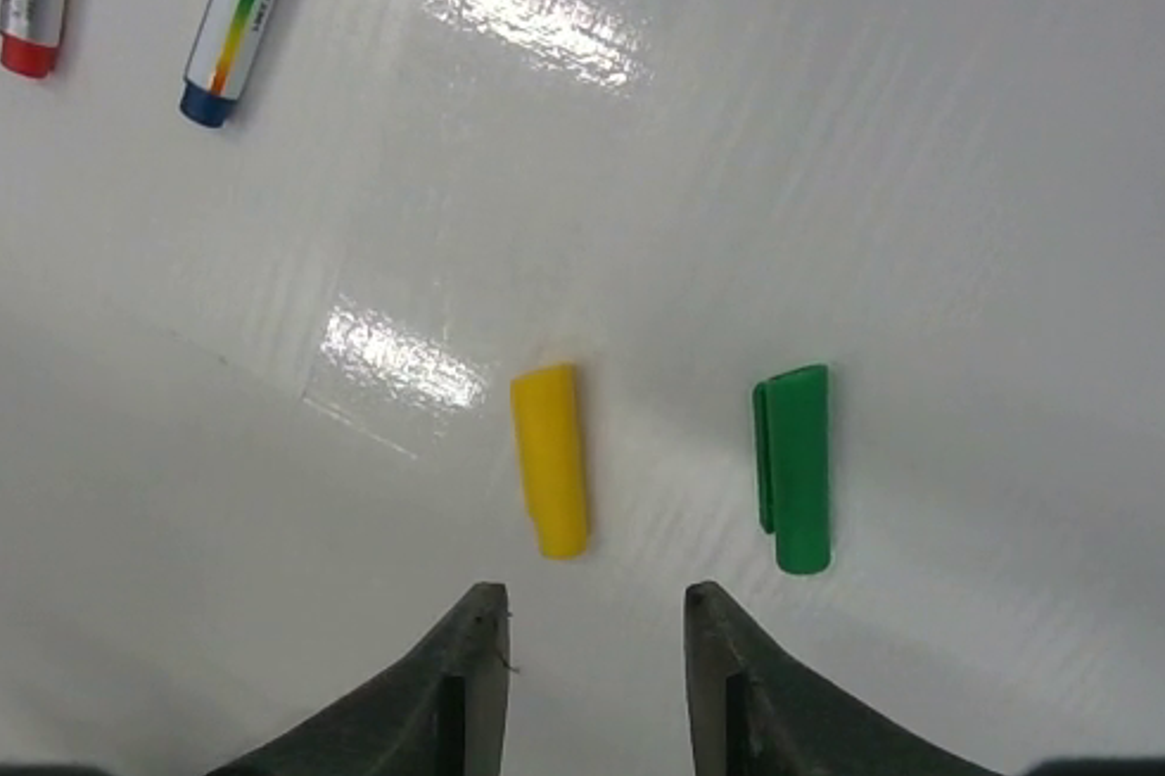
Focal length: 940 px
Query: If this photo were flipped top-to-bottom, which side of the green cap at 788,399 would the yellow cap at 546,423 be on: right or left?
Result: left
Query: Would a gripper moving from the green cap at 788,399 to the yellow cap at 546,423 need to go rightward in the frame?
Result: no
